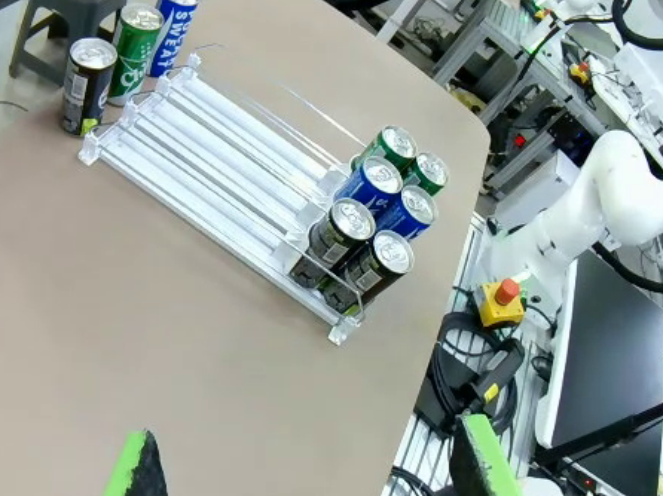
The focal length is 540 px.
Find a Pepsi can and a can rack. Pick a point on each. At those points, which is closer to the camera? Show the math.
Pepsi can: pixel (373, 183), depth ≈ 56.7 cm
Can rack: pixel (195, 141), depth ≈ 67.2 cm
Comparison: 56.7 < 67.2
Closer to the camera: Pepsi can
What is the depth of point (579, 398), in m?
0.903
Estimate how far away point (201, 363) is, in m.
0.543
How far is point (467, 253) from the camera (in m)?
1.045
